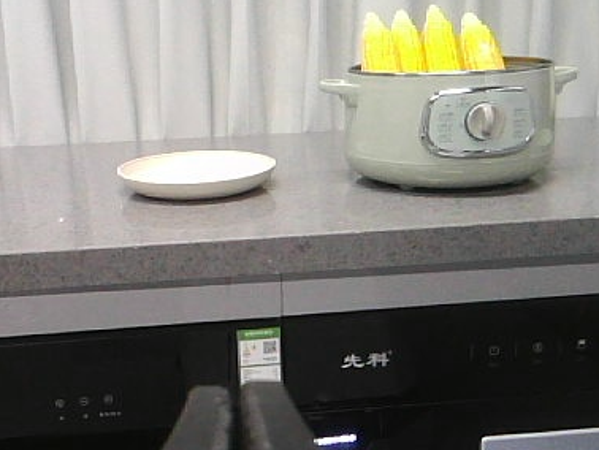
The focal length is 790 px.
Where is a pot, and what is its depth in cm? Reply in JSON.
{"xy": [420, 129], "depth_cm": 85.5}
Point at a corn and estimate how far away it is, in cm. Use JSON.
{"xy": [480, 51], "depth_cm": 93.5}
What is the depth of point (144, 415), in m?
0.79
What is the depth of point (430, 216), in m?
0.80
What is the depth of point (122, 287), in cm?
75.5
